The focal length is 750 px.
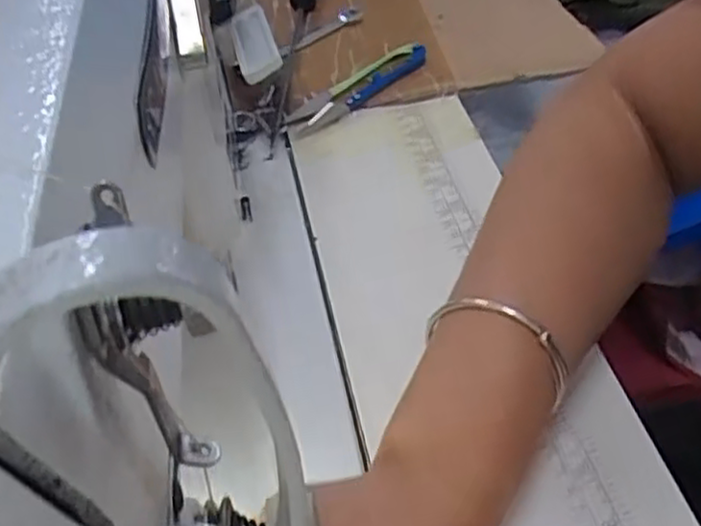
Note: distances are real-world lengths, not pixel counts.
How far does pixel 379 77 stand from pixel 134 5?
18.7 cm

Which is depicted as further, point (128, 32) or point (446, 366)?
point (128, 32)

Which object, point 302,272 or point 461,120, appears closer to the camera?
point 302,272

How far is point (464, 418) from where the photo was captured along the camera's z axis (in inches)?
11.03

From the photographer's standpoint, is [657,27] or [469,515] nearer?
[469,515]

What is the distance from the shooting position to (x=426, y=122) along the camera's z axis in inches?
19.79

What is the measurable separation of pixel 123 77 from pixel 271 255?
144 mm

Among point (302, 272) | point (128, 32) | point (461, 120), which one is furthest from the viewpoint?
point (461, 120)

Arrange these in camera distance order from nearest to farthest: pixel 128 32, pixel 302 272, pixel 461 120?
pixel 128 32
pixel 302 272
pixel 461 120

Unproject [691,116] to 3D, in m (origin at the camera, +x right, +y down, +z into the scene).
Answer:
(0.140, -0.060, 0.306)

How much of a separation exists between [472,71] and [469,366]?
0.300 meters

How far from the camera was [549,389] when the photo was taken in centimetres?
29.9

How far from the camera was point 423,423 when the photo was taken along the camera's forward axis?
0.292m

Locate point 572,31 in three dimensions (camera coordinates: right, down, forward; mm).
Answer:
(176, -183, 589)

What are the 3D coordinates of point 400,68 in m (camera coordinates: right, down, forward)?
(0.036, -0.138, 0.530)

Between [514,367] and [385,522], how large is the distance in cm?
8.1

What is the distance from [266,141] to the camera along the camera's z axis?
500 millimetres

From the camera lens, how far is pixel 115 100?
474mm

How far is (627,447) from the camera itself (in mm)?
316

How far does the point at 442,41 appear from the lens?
55.2 cm

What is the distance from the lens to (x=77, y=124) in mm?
490

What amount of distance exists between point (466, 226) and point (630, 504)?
0.587 ft

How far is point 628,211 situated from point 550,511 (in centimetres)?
13.1
